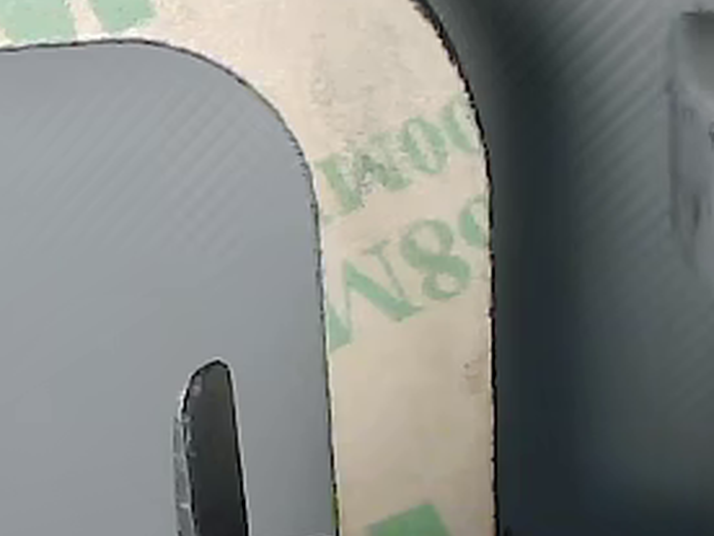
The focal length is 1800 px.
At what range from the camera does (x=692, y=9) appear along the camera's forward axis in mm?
122

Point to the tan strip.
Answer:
[399,244]

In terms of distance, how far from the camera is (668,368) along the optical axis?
5.25 inches

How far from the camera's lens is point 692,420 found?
0.135 m

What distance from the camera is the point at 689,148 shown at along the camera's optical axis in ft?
0.362

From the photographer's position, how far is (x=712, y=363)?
0.132m

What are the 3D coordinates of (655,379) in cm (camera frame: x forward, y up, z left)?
(13.4, -0.8, -2.2)

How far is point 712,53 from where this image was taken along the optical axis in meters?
0.115

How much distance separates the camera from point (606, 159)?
0.127 metres

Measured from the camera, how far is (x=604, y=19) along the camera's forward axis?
123mm
